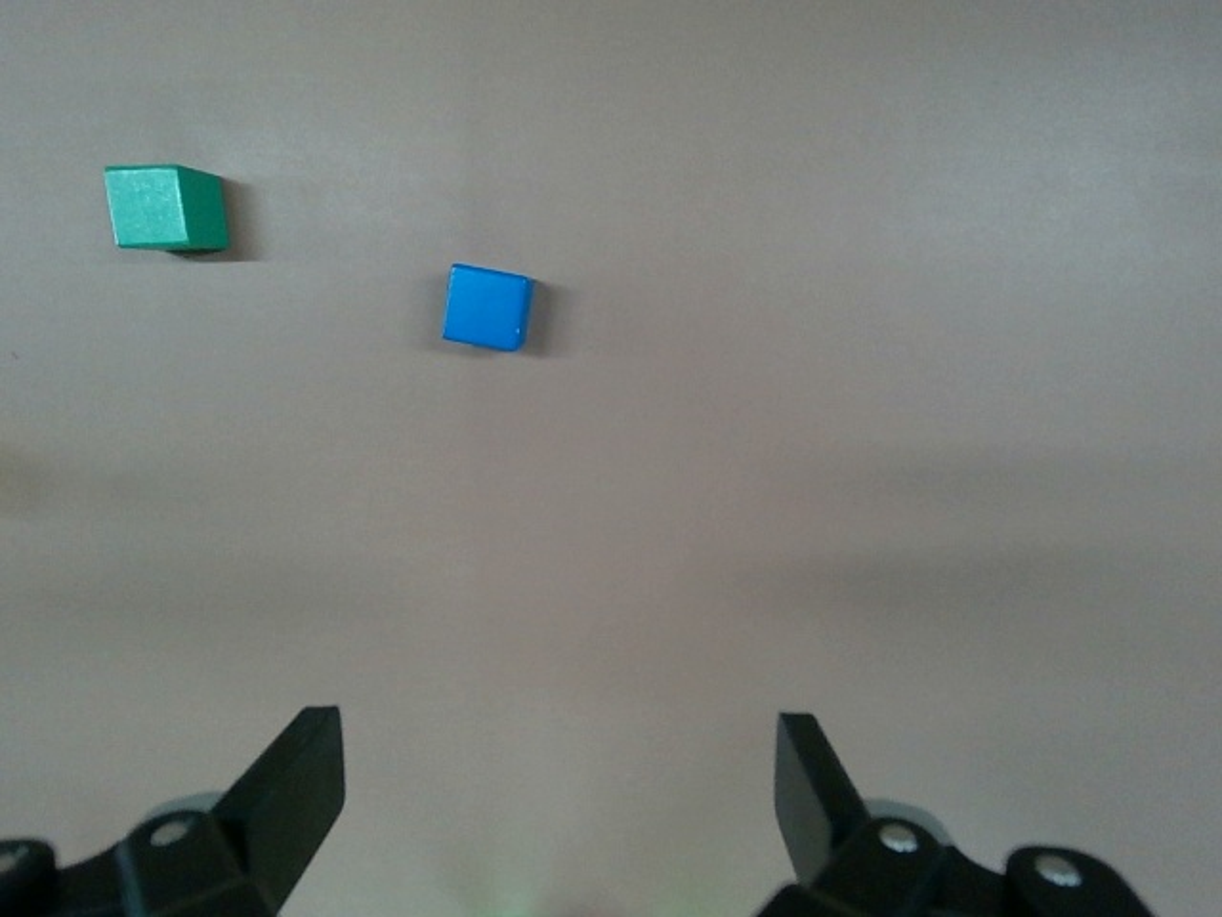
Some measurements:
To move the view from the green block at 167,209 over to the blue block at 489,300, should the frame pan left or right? right
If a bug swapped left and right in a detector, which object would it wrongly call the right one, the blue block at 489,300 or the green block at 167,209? the green block
